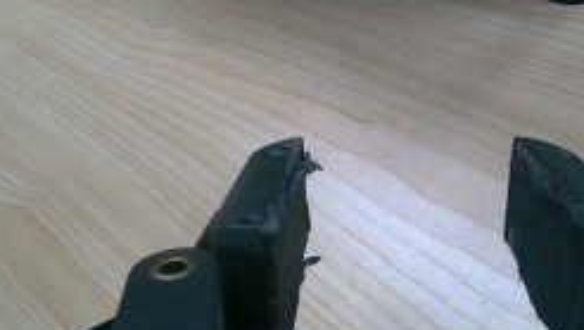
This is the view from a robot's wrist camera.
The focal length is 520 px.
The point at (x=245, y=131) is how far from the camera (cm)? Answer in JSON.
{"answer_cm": 24.3}
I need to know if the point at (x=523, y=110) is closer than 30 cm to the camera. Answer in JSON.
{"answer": true}
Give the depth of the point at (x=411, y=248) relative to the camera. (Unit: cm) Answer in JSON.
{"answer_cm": 18.0}
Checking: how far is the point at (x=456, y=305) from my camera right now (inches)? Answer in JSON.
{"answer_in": 6.4}
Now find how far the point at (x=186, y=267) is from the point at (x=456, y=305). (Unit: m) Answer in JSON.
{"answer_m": 0.118}
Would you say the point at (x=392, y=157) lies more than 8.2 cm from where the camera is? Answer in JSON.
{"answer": true}
